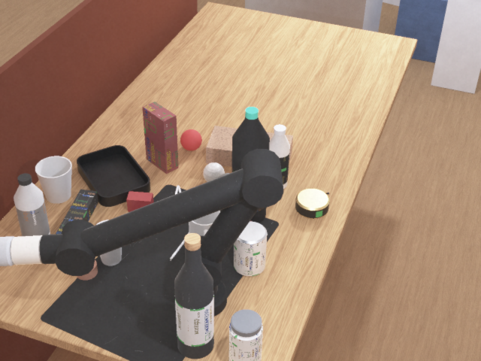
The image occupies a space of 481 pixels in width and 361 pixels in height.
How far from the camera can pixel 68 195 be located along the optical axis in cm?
190.9

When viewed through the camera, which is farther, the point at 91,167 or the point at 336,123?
the point at 336,123

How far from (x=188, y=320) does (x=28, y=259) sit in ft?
1.148

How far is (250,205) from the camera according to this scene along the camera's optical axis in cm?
143.8

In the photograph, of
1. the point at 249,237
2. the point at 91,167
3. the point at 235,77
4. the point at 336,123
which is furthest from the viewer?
the point at 235,77

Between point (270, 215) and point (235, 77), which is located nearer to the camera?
point (270, 215)

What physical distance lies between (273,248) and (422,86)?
221.8 cm

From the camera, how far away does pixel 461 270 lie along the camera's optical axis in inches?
107.43

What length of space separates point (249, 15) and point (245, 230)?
1311mm

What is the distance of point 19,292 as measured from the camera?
1.660 metres

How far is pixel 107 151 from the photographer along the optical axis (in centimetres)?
204.5

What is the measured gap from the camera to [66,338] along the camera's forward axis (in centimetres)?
156.1

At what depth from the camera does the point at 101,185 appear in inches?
77.10

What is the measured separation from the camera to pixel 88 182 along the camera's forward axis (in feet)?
6.370

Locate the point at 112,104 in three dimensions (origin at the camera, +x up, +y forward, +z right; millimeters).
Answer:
(230, 2269, -391)

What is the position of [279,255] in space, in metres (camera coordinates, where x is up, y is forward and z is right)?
(-0.178, 1.768, 0.092)

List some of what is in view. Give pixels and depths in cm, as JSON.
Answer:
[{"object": "can", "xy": [312, 203], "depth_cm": 186.6}]

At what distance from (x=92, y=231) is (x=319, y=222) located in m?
0.616
